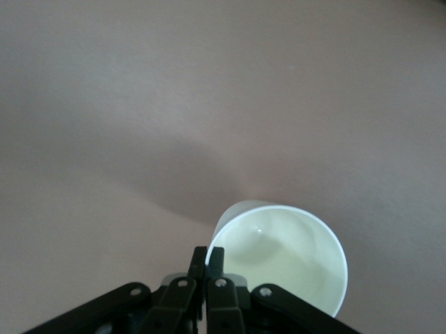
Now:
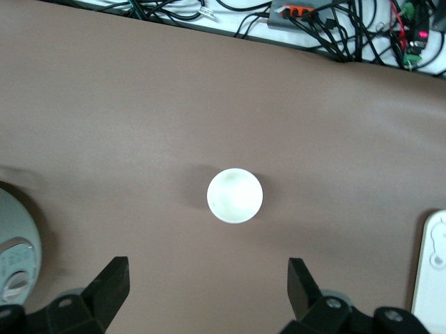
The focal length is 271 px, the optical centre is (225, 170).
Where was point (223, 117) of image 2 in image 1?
[230, 64]
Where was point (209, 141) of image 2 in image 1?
[196, 100]
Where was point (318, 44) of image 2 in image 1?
out of view
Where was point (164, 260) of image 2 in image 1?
[85, 264]
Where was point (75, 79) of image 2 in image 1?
out of view
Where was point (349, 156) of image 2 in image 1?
[423, 189]
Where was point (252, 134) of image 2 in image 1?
[271, 107]
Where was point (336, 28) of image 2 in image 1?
out of view
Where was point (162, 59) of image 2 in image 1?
out of view
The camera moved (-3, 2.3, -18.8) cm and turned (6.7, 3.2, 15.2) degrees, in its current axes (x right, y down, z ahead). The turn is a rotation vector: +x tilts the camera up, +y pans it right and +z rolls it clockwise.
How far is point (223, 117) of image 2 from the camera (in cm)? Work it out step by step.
Match in image 1: (230, 64)
Lens distortion: small
Without the rotation = (230, 64) rotated by (-6.7, -3.2, -15.2) degrees = (192, 103)
Disparity in x = 192 − 223 = -31 px
Pixels from centre = 192 − 225 = -33 px
Depth = (focal length × move right − pixels from centre × move ahead) / disparity = (271 × (-3) − (-33) × (-18.8)) / (-31) = (-813 − 620.4) / (-31) = -1433.4 / (-31) = 46.2 cm
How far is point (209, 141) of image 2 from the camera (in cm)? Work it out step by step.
Match in image 1: (196, 100)
Lens distortion: small
Without the rotation = (196, 100) rotated by (-6.7, -3.2, -15.2) degrees = (168, 144)
Disparity in x = 168 − 209 = -41 px
Pixels from centre = 168 − 225 = -57 px
Depth = (focal length × move right − pixels from centre × move ahead) / disparity = (271 × (-3) − (-57) × (-18.8)) / (-41) = (-813 − 1071.6) / (-41) = -1884.6 / (-41) = 46.0 cm
